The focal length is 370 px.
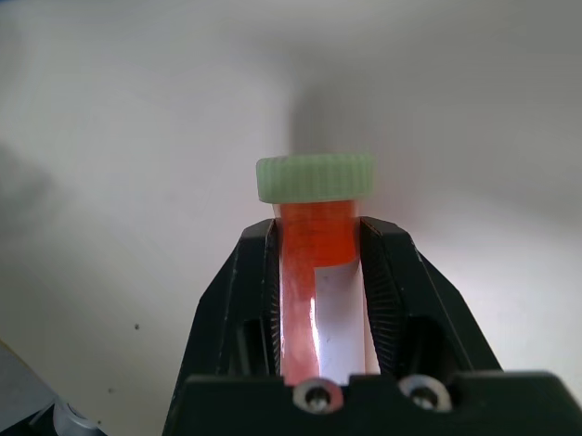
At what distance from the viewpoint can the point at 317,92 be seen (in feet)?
0.410

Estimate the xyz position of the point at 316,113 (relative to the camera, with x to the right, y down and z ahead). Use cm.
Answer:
(0.9, -3.6, 12.6)

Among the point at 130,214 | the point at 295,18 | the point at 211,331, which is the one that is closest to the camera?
the point at 211,331

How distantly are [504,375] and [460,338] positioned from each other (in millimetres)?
10

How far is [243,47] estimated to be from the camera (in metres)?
0.132

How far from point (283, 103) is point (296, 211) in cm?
5.1

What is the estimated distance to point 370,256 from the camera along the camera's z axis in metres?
0.092

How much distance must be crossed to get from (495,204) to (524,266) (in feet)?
0.068

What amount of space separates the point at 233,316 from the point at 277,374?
1.6cm

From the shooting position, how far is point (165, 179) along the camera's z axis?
14.9 cm

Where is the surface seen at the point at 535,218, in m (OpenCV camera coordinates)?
(0.073, 0.000, 0.110)

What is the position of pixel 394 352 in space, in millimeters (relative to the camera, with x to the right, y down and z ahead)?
(20, 26, 71)

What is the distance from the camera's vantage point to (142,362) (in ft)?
0.538

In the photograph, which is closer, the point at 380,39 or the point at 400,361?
the point at 400,361

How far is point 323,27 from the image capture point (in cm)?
12.2

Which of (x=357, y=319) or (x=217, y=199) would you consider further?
(x=217, y=199)

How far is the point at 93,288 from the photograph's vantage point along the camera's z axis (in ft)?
0.554

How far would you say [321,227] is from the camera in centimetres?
9.7

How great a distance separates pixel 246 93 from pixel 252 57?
0.013m

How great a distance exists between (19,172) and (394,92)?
0.575ft

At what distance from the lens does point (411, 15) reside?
0.374ft

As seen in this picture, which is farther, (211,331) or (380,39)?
(380,39)

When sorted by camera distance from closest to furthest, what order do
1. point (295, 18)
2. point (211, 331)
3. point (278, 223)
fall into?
point (211, 331)
point (278, 223)
point (295, 18)
